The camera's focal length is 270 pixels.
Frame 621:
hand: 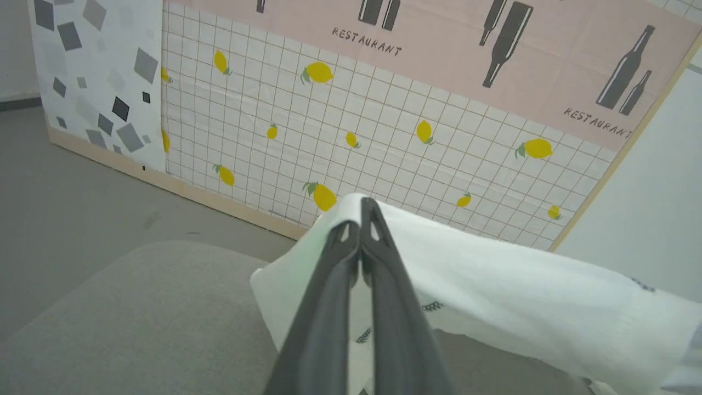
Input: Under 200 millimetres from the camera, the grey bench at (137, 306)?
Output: No.
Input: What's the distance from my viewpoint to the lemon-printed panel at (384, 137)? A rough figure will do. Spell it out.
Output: Seven hundred fifty-one millimetres.
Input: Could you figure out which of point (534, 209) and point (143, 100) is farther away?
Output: Point (143, 100).
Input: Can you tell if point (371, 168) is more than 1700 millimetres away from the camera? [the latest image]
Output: No.
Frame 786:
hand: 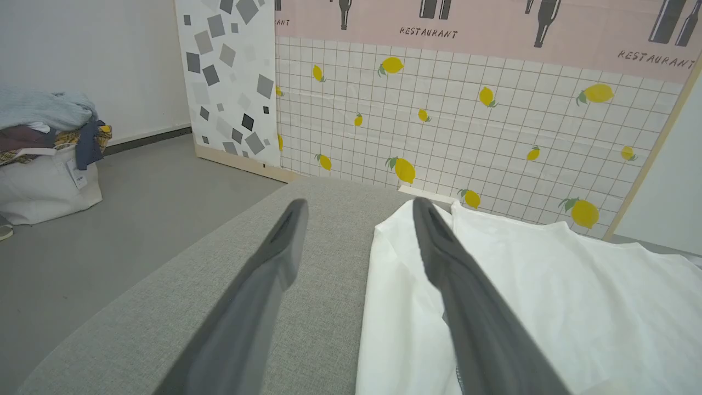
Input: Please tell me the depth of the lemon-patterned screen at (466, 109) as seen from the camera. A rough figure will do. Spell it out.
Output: Eight hundred seventy-three millimetres.
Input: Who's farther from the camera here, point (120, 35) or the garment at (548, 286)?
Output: Point (120, 35).
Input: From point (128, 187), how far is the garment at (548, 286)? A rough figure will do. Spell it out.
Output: One thousand five hundred twenty-nine millimetres.
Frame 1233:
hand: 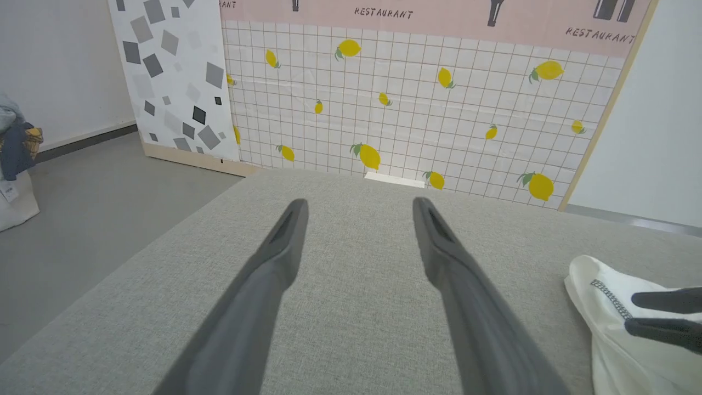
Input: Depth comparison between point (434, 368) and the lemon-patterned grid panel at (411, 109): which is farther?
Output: The lemon-patterned grid panel at (411, 109).
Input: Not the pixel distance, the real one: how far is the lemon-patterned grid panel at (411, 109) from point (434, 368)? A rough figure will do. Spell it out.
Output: Eight hundred twenty-seven millimetres.
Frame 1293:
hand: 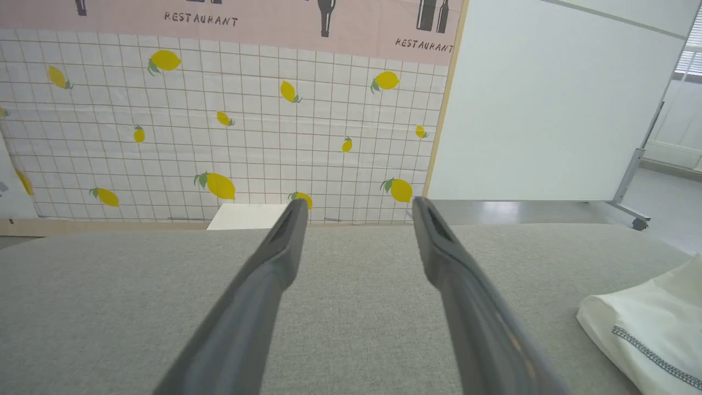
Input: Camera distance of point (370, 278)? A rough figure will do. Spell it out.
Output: Three hundred two millimetres.
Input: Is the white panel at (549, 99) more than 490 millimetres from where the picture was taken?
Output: Yes.
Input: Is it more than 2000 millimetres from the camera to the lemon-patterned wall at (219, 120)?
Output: No.
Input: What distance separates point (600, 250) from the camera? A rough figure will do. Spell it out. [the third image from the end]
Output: Three hundred eighty-three millimetres.
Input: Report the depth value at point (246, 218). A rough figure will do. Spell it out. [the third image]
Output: Three hundred seventy-four millimetres.
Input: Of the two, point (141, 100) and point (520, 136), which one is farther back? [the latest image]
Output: Point (520, 136).
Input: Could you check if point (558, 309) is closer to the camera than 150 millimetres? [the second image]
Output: No.
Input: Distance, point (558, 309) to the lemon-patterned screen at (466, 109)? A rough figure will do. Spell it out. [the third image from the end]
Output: Seven hundred twenty-eight millimetres.
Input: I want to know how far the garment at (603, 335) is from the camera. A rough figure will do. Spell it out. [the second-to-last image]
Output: Two hundred thirteen millimetres.
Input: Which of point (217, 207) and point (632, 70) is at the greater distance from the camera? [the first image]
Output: Point (217, 207).
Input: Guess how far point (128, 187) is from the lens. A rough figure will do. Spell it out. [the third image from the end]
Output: One thousand two hundred three millimetres.
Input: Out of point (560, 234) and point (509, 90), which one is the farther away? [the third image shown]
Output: Point (509, 90).
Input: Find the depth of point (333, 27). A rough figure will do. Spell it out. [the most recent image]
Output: Seven hundred twenty-one millimetres.
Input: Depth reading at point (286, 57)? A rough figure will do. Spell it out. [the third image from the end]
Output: One thousand fifty-four millimetres.
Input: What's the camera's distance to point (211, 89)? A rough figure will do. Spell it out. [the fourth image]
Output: Seven hundred thirty-nine millimetres.
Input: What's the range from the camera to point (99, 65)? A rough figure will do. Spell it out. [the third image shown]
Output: One thousand three hundred ninety-five millimetres.
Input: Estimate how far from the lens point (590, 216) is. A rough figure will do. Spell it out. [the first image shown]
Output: Eight hundred forty-eight millimetres.
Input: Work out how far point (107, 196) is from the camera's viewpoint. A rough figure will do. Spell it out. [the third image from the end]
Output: One thousand one hundred twenty-eight millimetres.
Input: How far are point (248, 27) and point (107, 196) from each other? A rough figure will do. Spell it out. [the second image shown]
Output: Nine hundred twenty-seven millimetres.
